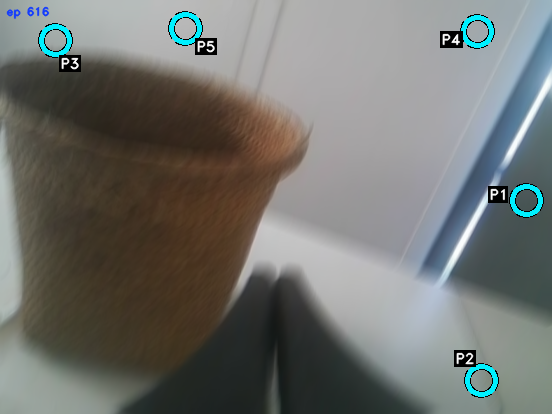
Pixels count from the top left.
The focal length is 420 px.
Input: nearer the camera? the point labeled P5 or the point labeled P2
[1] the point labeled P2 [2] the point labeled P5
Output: [1] the point labeled P2
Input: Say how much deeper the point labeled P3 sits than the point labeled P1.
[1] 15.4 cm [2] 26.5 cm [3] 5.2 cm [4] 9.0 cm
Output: [2] 26.5 cm
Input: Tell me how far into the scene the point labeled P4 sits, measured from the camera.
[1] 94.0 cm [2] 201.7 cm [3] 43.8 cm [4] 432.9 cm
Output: [1] 94.0 cm
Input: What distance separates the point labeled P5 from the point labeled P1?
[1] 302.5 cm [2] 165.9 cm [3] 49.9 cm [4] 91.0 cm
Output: [4] 91.0 cm
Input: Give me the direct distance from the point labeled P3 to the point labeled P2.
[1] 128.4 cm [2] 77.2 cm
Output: [1] 128.4 cm
